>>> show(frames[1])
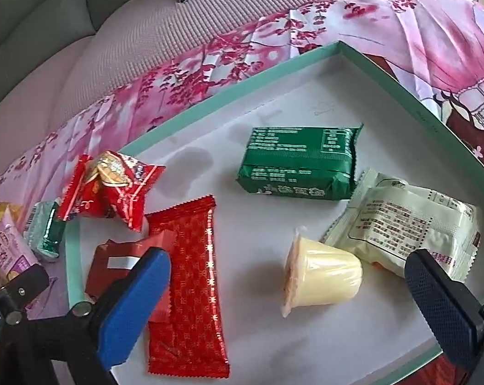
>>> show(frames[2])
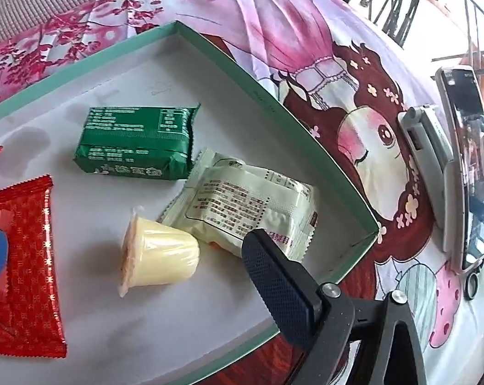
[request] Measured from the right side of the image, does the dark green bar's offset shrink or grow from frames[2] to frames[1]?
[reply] Shrink
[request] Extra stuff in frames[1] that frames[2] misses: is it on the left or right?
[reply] Left
